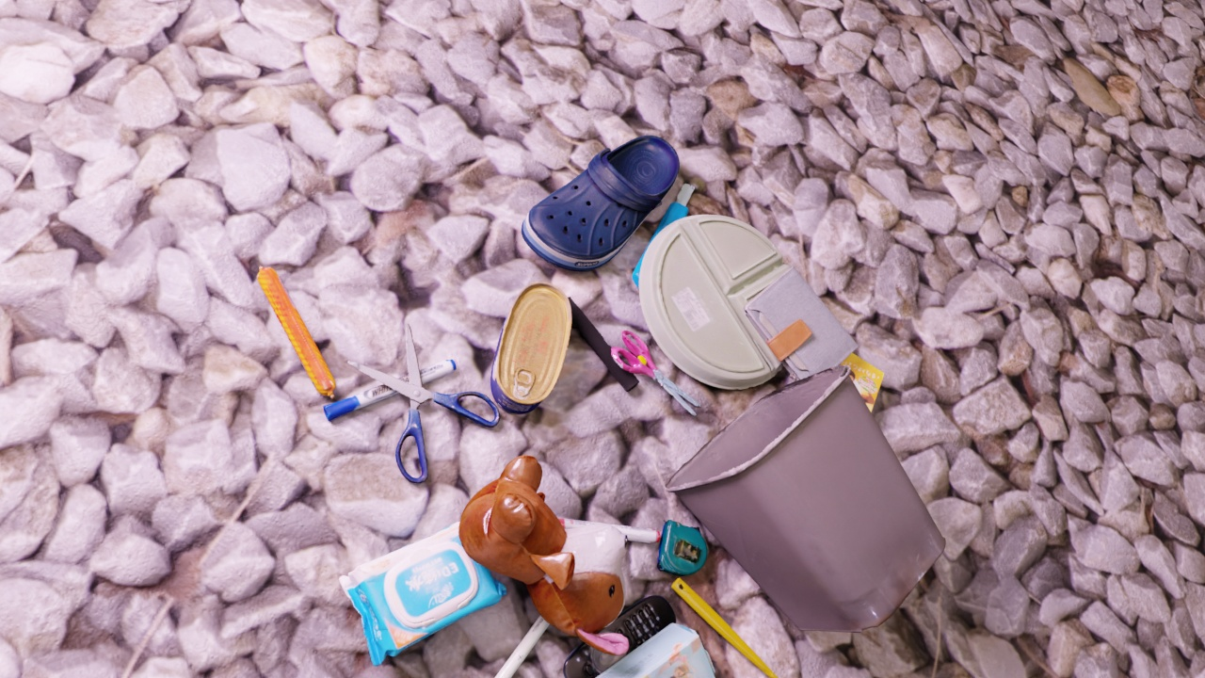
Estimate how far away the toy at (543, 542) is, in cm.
83.3
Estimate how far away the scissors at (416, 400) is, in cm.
91.0
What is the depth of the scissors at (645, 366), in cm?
102.4
